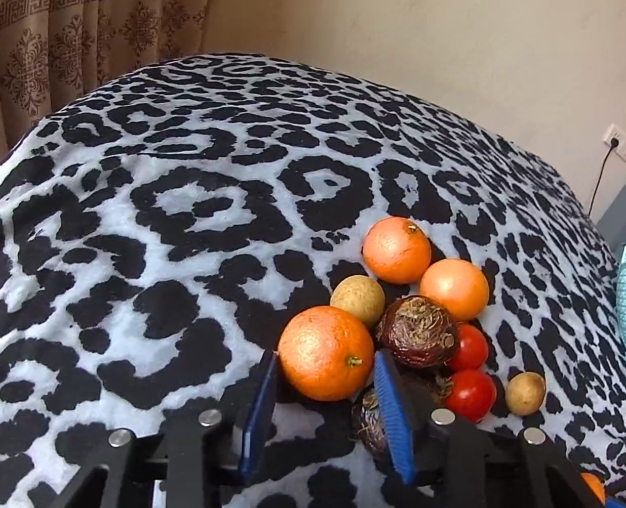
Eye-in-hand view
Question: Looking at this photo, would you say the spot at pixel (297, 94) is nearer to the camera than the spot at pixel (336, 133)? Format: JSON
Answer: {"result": false}

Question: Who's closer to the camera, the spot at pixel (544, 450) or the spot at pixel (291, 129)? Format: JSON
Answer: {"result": "spot at pixel (544, 450)"}

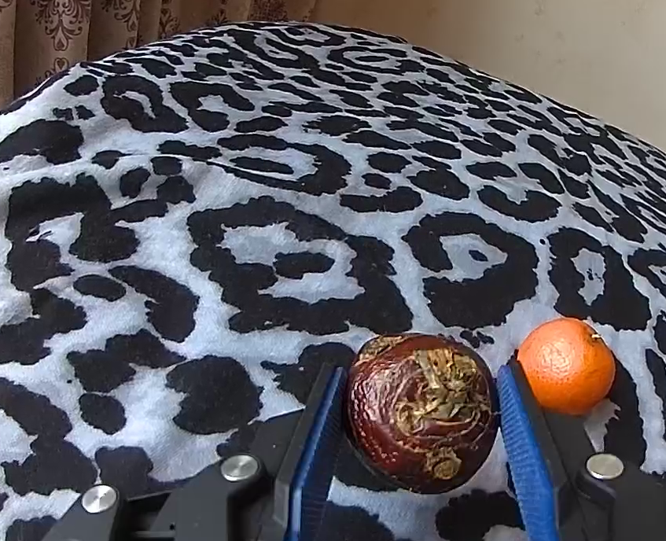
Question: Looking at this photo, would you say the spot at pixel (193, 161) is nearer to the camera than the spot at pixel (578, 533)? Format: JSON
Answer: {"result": false}

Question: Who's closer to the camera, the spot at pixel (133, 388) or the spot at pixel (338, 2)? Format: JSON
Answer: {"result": "spot at pixel (133, 388)"}

